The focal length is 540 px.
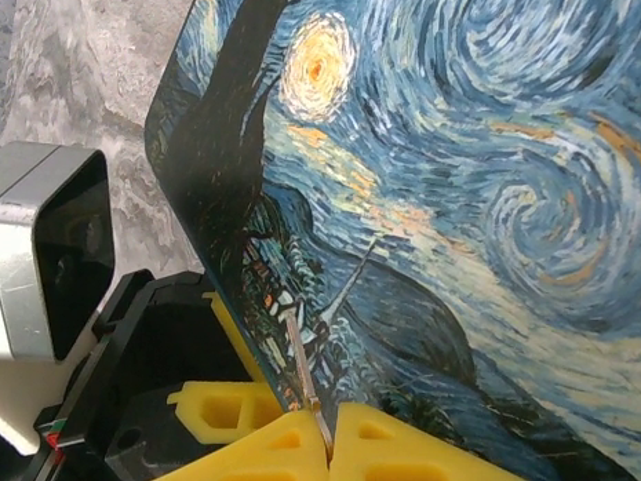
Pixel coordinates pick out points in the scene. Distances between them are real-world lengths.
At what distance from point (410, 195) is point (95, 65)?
1.198 feet

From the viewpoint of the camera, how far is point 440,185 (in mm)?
97

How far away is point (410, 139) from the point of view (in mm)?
101

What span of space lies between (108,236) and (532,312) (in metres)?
0.106

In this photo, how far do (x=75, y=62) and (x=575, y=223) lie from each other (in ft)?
1.439

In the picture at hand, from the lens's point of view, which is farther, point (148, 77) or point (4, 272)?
point (148, 77)

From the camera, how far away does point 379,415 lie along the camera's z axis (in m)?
0.088

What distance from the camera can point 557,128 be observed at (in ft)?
0.269

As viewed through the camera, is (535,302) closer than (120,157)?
Yes

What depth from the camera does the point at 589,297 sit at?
0.257 ft

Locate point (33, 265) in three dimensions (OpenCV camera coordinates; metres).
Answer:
(-0.058, 0.005, 0.109)

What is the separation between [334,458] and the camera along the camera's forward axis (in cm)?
7.4

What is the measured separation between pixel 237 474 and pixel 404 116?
0.068 meters

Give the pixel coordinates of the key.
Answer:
(305,371)

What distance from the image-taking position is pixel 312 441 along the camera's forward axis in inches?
3.13

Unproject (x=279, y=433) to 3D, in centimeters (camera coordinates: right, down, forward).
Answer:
(-0.6, 2.9, 8.2)

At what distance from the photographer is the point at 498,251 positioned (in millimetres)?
89

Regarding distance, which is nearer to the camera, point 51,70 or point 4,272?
point 4,272
